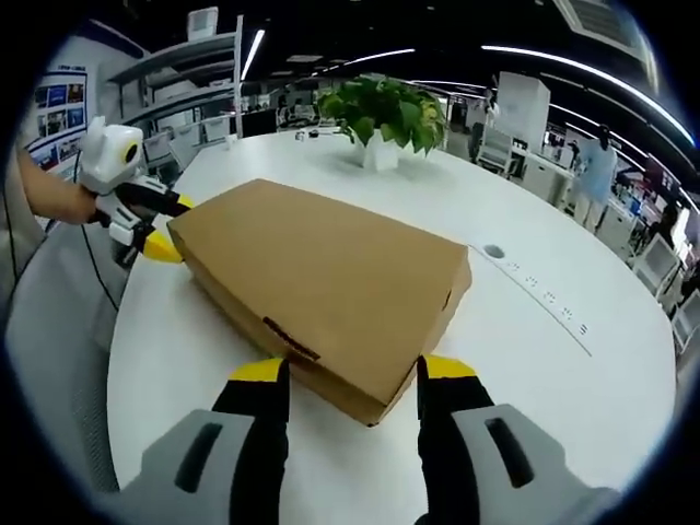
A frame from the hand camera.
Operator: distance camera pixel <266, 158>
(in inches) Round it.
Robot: About 31 inches.
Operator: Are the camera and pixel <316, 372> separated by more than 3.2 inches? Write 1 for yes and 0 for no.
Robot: 1
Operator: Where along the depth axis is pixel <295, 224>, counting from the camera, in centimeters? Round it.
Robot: It's about 20 centimeters away.
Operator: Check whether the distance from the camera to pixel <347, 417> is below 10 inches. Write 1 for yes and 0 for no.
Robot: 1
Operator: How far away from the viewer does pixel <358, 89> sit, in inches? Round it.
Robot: I'd estimate 18 inches.
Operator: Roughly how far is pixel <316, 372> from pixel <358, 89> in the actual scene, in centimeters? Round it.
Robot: It's about 61 centimeters.
